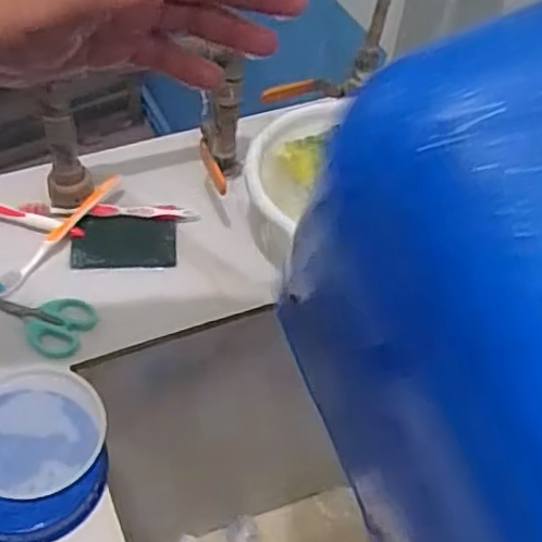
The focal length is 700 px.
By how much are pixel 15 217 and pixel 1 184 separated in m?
0.05

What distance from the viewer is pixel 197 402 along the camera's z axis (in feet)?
2.33

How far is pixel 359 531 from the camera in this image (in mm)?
915

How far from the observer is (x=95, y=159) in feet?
2.54

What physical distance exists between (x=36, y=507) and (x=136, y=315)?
20.3 centimetres

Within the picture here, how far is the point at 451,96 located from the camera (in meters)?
0.24

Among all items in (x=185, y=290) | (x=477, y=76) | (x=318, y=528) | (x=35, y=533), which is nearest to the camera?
(x=477, y=76)

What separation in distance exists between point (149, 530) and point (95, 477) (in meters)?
0.40

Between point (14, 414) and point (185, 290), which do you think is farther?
point (185, 290)

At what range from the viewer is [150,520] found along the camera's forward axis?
872 millimetres

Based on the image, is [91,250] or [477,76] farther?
[91,250]

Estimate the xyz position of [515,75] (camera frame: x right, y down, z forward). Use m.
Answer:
(0.078, -0.063, 0.242)

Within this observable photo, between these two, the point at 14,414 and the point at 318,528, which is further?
the point at 318,528

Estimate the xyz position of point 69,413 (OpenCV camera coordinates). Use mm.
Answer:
(-161, 113, 539)

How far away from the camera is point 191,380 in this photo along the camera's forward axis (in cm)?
69.4

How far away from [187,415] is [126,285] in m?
0.15

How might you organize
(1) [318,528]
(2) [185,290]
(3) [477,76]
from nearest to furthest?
(3) [477,76] < (2) [185,290] < (1) [318,528]

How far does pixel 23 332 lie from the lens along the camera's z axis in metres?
0.62

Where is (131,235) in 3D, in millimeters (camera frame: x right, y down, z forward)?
(-141, -35, 694)

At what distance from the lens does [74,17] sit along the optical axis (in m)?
0.28

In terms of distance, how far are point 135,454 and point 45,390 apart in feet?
0.69

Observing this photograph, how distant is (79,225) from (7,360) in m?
0.16

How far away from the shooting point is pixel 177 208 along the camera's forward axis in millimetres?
714
